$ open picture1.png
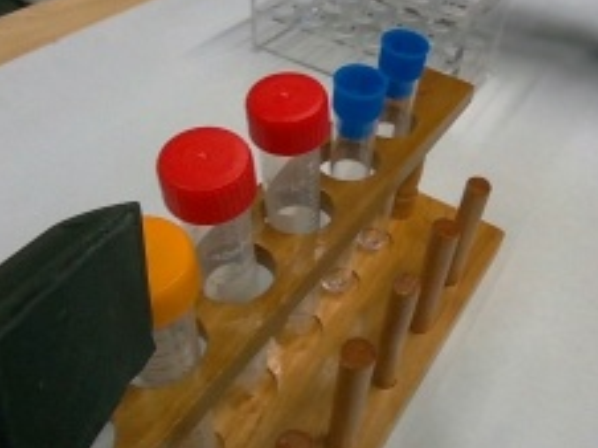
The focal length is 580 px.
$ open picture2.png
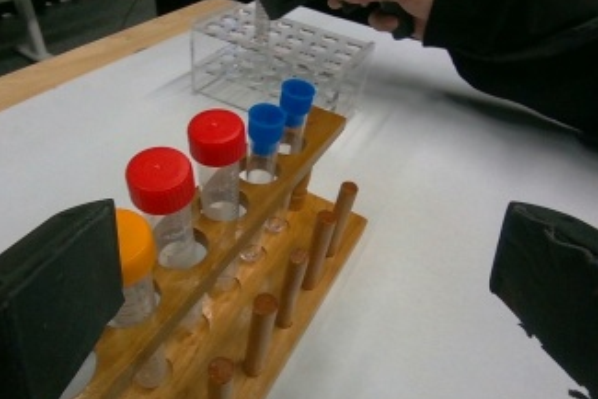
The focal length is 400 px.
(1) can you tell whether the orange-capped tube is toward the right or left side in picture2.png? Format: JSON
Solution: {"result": "left"}
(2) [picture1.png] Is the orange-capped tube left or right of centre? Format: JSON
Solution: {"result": "left"}
